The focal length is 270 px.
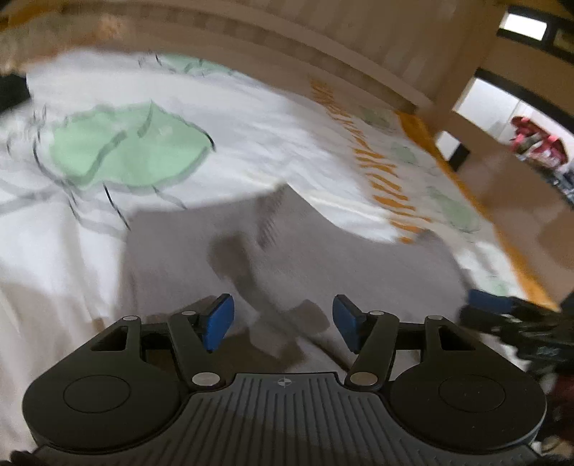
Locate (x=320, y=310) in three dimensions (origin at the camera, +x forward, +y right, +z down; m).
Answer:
(0.183, 0.027, 0.049)

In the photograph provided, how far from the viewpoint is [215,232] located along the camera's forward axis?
203 millimetres

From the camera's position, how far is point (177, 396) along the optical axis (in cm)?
5.3

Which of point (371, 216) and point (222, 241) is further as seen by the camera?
point (371, 216)

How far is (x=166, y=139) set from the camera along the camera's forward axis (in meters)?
0.295

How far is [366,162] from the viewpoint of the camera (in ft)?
1.628

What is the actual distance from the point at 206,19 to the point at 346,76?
2.026ft

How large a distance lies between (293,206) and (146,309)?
16.0cm

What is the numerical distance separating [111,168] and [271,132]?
0.936ft

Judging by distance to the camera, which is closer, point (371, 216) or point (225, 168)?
point (225, 168)

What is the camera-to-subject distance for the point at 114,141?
0.246 metres

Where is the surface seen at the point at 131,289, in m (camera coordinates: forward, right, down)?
(0.140, -0.090, 0.029)

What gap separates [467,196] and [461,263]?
0.443m

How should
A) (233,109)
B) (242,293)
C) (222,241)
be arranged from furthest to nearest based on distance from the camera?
1. (233,109)
2. (222,241)
3. (242,293)

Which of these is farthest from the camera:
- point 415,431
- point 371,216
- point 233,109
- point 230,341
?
point 233,109

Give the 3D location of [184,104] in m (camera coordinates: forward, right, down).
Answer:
(0.392, -0.168, -0.236)

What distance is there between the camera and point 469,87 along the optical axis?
82.4cm

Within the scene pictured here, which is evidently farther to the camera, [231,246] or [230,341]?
[231,246]

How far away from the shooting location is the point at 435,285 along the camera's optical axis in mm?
242

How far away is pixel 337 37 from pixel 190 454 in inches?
46.98

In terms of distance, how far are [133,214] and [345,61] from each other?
105.4 cm

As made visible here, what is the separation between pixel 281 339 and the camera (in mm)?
158

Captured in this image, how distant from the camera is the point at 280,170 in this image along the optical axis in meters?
0.344
